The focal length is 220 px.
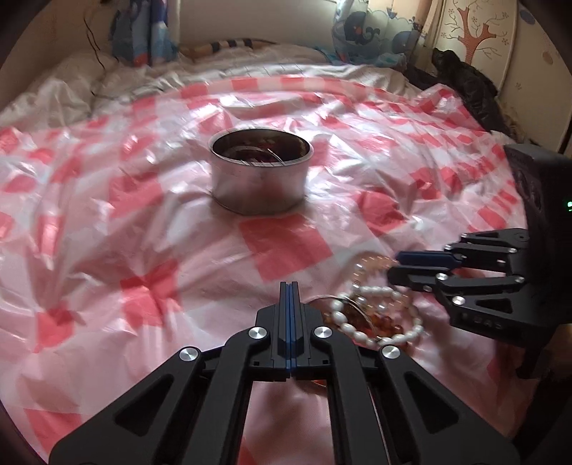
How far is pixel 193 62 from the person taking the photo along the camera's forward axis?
1.862 feet

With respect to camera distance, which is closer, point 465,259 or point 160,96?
point 465,259

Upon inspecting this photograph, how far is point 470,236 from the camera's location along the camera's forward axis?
143 mm

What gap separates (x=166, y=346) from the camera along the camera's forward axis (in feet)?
0.353

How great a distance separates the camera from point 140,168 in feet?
0.615

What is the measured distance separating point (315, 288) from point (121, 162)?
243 mm

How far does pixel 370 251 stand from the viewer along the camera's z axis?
0.174 metres

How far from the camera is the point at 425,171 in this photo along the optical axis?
256 mm

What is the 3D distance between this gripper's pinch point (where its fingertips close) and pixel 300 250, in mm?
41

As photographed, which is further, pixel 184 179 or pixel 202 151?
pixel 202 151

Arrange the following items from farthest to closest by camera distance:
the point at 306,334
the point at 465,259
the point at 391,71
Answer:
1. the point at 391,71
2. the point at 465,259
3. the point at 306,334

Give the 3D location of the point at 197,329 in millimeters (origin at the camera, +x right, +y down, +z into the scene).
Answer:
(-54, 60, 120)

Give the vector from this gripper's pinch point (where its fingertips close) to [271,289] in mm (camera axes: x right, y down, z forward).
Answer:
(-8, 3, 14)

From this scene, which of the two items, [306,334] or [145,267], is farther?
[145,267]

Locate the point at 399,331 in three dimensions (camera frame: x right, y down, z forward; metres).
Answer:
(0.084, 0.072, 0.133)

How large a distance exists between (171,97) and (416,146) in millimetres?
480

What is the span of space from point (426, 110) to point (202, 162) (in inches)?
31.66

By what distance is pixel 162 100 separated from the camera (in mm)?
350

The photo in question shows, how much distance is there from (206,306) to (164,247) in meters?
0.063

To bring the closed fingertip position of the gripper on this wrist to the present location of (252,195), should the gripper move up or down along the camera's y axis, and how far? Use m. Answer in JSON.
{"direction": "up", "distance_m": 0.066}

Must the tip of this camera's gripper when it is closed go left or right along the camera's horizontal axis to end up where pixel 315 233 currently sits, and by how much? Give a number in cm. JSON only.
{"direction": "right", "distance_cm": 2.4}

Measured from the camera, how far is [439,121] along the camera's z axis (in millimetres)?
566

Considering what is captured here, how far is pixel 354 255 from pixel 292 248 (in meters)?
0.050

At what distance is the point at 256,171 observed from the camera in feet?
0.542

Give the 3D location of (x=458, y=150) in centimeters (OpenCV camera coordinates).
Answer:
(43.1, -20.4, 39.2)

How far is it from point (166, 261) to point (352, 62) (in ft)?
3.732

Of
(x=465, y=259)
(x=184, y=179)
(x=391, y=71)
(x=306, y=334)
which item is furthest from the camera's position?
(x=391, y=71)
